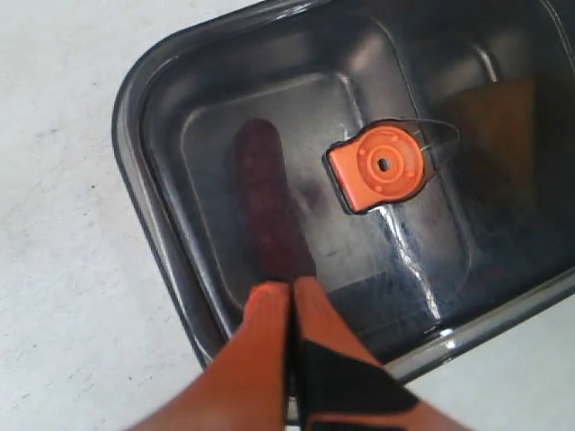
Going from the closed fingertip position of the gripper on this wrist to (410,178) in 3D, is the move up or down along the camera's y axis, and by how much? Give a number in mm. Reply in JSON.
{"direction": "up", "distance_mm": 39}

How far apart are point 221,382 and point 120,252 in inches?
6.84

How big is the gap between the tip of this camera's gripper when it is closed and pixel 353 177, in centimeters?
6.8

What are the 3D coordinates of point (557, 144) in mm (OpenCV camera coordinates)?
(130, -25, 215)

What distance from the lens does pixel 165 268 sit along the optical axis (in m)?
0.160

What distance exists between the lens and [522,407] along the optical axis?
251 millimetres

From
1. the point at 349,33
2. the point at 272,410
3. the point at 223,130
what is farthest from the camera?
the point at 223,130

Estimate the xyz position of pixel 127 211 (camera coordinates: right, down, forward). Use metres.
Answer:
(-0.083, 0.008, 0.231)

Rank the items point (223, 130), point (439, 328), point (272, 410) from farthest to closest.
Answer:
point (223, 130) → point (439, 328) → point (272, 410)

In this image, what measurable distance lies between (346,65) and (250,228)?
0.330 feet

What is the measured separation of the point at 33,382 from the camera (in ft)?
0.706

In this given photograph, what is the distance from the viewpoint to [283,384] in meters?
0.073

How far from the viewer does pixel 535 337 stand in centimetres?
25.7

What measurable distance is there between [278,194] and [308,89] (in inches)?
2.48

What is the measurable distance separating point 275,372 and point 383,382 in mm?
18

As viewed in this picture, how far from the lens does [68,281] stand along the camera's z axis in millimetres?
223

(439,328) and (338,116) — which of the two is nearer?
(439,328)

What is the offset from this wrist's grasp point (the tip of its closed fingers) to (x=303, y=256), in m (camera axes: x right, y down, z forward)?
(0.007, 0.000, 0.112)

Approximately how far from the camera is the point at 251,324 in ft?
0.297

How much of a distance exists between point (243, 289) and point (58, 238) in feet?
0.316

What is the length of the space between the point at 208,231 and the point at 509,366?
185 mm

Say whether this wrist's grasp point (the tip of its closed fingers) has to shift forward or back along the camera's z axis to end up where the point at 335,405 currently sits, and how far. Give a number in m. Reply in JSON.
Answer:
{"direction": "back", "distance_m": 0.056}

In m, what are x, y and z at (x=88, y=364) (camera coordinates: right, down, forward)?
(-0.097, 0.083, 0.220)

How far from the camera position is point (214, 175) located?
231 mm

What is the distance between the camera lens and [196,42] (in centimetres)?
17.6

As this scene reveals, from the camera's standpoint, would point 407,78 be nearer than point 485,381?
Yes

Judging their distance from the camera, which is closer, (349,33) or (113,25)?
(349,33)
